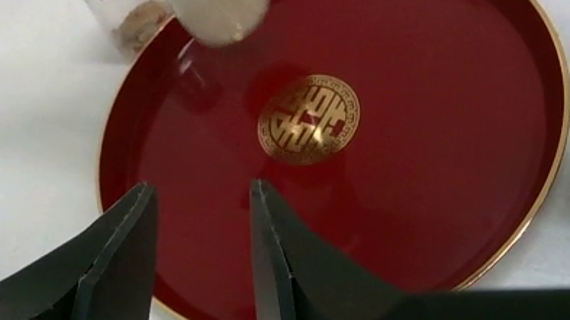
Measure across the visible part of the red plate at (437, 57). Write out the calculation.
Real size ~ 29.5 cm
Opposite edges: (98, 189), (561, 67)
Size in the image = sqrt((561 - 98)**2 + (189 - 67)**2) = 479 px
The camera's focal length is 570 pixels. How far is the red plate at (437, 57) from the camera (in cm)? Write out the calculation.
Depth = focal length * real size / size in the image = 570 * 29.5 / 479 = 35.1 cm
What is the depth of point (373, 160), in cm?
34.4
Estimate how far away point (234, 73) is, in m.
0.433
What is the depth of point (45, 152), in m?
0.481
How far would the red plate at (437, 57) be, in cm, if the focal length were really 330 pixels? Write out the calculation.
Depth = focal length * real size / size in the image = 330 * 29.5 / 479 = 20.3 cm
